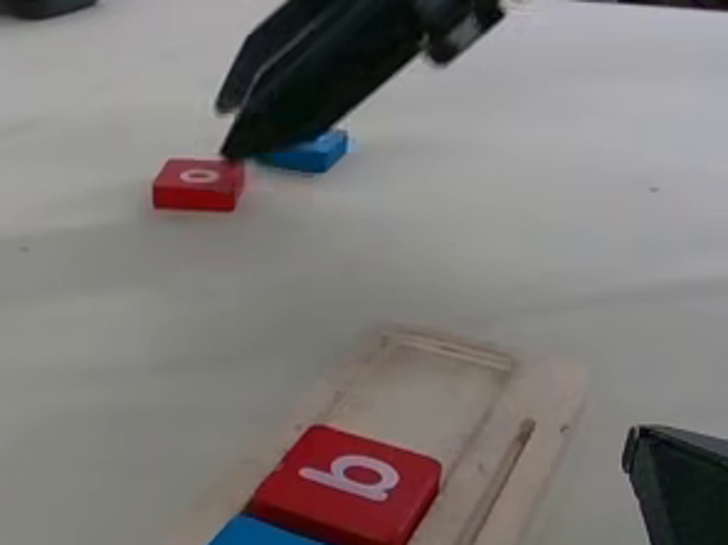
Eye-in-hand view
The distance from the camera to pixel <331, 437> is 0.200 m.
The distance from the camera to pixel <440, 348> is 0.249 m.
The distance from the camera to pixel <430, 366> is 0.243 m.
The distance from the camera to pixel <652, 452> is 0.103 m.
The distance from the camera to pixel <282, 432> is 0.209 m.
